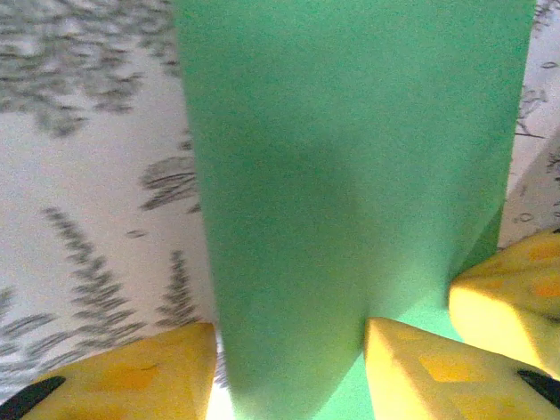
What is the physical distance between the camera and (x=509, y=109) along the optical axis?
0.094 meters

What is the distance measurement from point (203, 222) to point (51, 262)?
0.035 meters

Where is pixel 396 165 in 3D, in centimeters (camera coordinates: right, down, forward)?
(2.9, -1.1, 8.7)

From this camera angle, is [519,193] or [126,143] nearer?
[126,143]

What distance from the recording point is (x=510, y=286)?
0.091 m

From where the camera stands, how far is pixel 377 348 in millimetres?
80

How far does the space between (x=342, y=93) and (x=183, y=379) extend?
6.9 cm

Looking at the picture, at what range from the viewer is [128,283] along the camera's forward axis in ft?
0.275

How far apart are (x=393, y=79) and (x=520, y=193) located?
60mm

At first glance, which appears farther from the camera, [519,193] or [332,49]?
[519,193]

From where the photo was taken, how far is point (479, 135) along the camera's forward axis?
0.303 feet

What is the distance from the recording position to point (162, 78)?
0.235ft

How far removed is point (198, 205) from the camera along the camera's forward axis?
0.082 meters

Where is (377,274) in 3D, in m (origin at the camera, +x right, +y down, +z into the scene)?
(0.027, 0.018, 0.096)

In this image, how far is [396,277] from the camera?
0.098m

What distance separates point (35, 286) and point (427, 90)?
10.3 cm

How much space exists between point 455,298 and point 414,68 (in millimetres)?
69

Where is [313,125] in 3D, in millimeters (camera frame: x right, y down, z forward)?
(8, -19, 78)

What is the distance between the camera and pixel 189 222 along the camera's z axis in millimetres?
83

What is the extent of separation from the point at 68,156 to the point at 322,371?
8.7 cm
